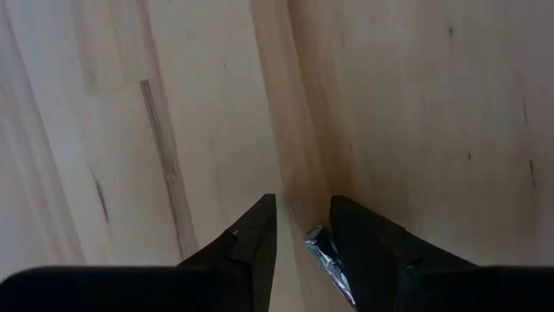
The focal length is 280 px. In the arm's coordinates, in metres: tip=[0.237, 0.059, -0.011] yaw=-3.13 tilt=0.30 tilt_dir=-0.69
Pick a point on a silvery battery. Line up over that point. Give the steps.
Silvery battery: pixel (322, 254)
Going straight down, the gripper lands at: (304, 207)
Error right in the image ≈ 0.008 m
Error up in the image ≈ -0.015 m
Image right, in the arm's axes = (cos(yaw), sin(yaw)) = (cos(-3.13), sin(-3.13)) = (-1.000, -0.012)
Image up, in the arm's axes = (-sin(yaw), cos(yaw)) = (0.012, -1.000)
Move = error right × image right + error up × image up = 0.008 × (-1.000, -0.012) + (-0.015) × (0.012, -1.000) = (-0.008, 0.015) m
New position = tip + move = (0.237, 0.059) + (-0.008, 0.015) = (0.229, 0.074) m
Distance to move = √((-0.008)² + 0.015²) = 0.017 m
Lined up already (within 0.02 m)? 0.017 < 0.02, so yes
